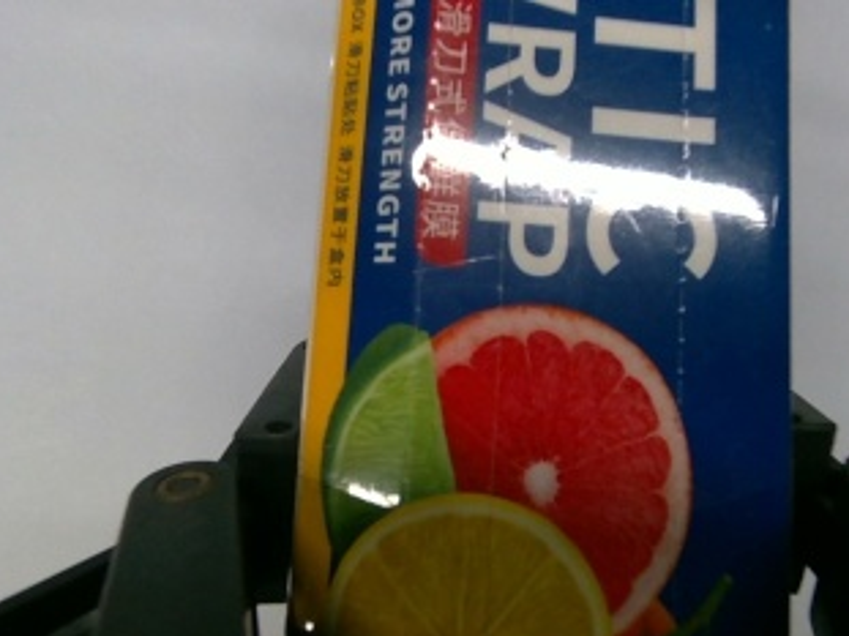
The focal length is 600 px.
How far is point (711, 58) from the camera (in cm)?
7.3
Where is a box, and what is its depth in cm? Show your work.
Pixel: (544, 487)
Edges: (314, 324), (786, 327)
Apparent size = sqrt((786 - 314)^2 + (327 - 324)^2) = 472 px
Actual size: about 5.6 cm
Distance from the camera = focal length * actual size / apparent size = 600 * 5.6 / 472 = 7.1 cm
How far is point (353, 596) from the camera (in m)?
0.065
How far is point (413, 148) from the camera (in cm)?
7.2
